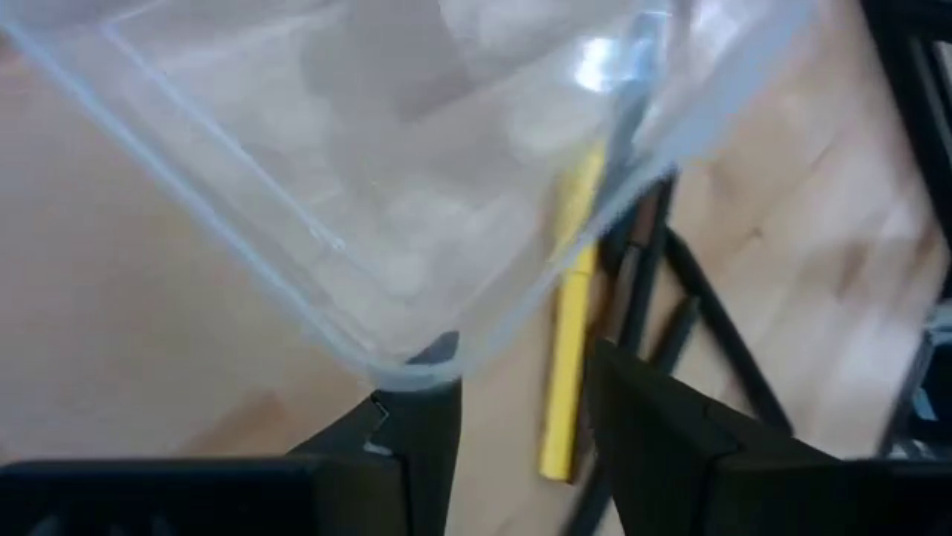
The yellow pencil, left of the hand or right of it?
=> Right.
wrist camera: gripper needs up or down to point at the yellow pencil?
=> Up.
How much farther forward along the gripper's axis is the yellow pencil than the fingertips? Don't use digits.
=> Eleven centimetres.
